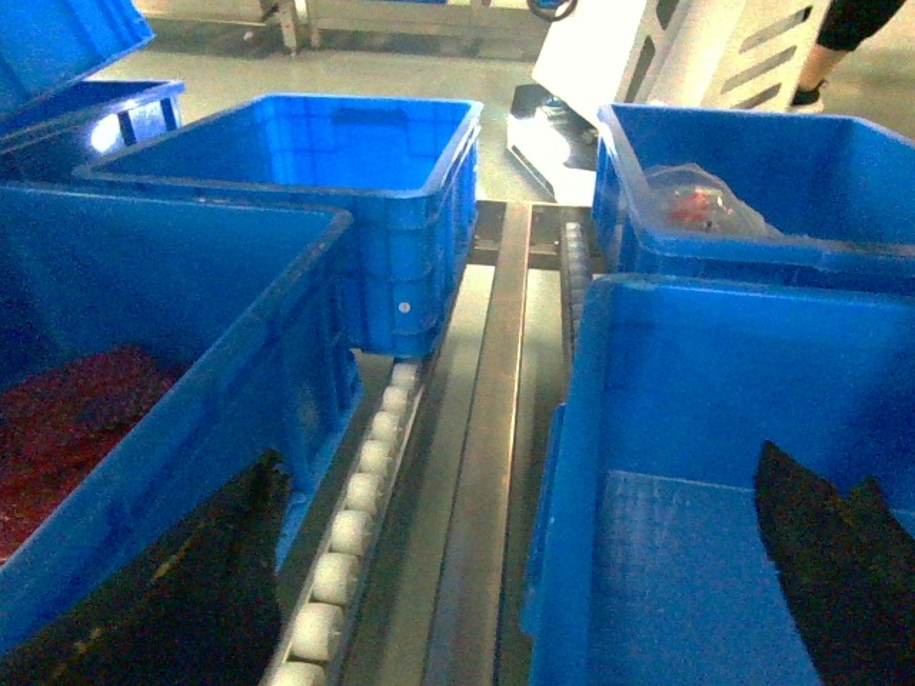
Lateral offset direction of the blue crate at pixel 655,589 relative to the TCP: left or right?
right

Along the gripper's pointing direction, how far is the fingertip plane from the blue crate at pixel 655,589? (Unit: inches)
5.8 inches

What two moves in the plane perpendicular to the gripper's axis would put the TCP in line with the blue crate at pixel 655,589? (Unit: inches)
4.1 inches right; 8.9 inches down

